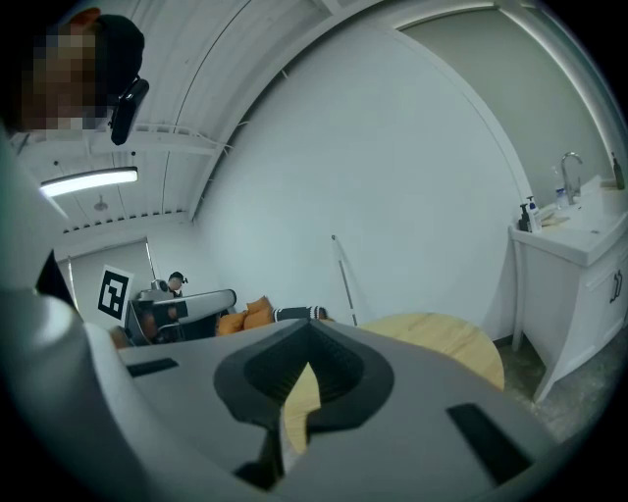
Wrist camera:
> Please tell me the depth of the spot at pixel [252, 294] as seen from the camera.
Depth: 180.3 cm.
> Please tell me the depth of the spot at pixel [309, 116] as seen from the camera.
Depth: 90.5 cm.
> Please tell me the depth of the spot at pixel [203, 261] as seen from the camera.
Depth: 262.1 cm.
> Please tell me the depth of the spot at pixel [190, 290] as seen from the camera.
Depth: 228.1 cm.
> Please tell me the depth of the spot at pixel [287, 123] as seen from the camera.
Depth: 102.2 cm.
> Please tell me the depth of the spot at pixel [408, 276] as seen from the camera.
Depth: 78.2 cm.
